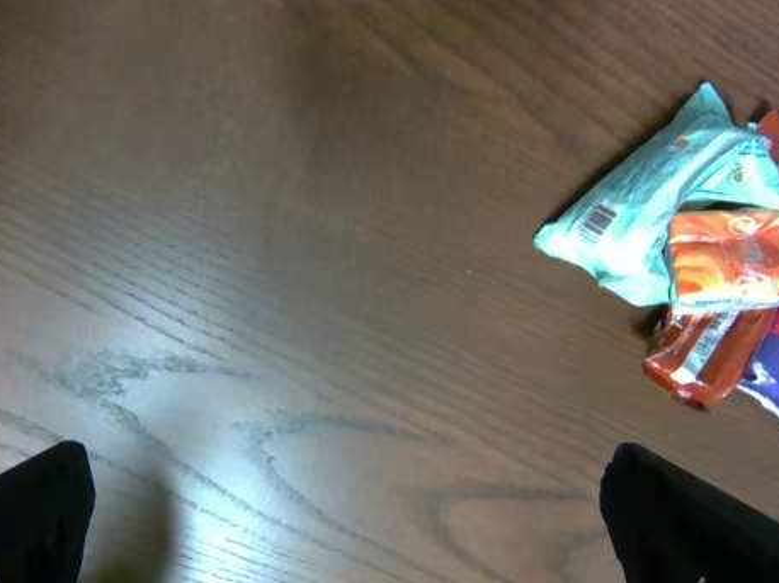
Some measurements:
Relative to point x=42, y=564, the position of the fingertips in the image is higher.
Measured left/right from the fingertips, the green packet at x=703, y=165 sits 17.3 cm to the right.
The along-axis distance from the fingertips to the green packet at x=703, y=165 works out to 19.2 cm.
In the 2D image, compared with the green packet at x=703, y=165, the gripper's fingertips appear lower.
